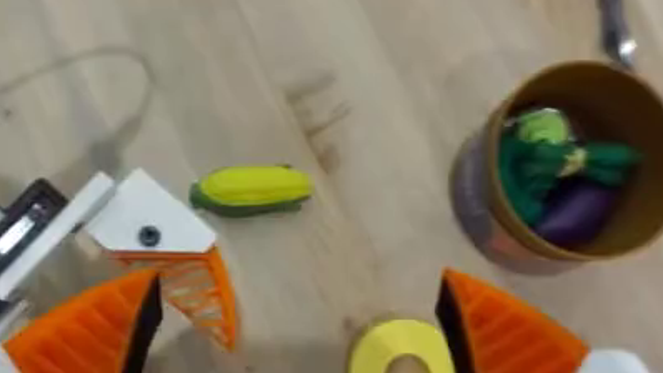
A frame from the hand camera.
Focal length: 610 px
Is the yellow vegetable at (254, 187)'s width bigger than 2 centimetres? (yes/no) yes
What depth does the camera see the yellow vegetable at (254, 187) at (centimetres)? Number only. 45
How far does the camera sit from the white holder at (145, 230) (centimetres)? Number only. 29
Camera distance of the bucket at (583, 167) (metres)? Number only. 0.43
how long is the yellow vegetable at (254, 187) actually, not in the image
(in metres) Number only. 0.09
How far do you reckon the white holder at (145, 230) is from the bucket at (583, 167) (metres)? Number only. 0.32
